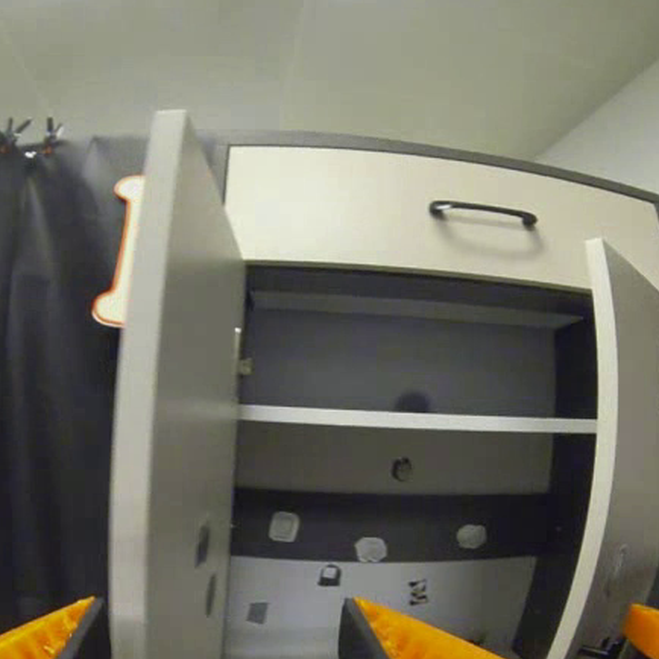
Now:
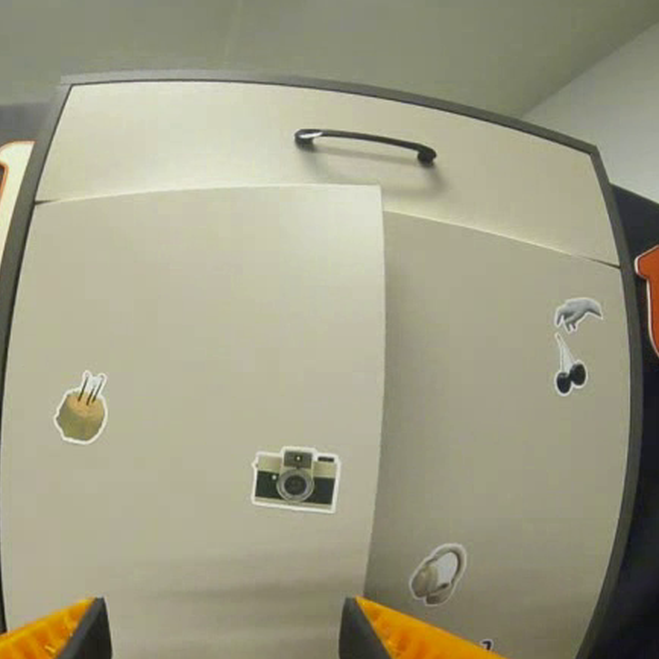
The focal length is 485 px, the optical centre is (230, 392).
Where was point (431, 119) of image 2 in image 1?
[530, 184]
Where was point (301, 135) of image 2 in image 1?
[434, 207]
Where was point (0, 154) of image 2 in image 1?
[120, 187]
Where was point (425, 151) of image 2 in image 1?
[529, 216]
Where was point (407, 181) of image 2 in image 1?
[516, 245]
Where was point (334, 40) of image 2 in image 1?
[395, 58]
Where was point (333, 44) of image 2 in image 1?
[394, 62]
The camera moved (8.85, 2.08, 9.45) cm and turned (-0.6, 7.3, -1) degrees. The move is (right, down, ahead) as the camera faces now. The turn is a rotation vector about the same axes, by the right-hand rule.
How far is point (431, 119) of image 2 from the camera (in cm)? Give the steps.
Same point in image 1: (530, 184)
Lens distortion: too large to triangulate
Depth ≈ 32.3 cm
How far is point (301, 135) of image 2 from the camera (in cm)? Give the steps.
Same point in image 1: (434, 207)
Lens distortion: too large to triangulate
Depth ≈ 31.5 cm
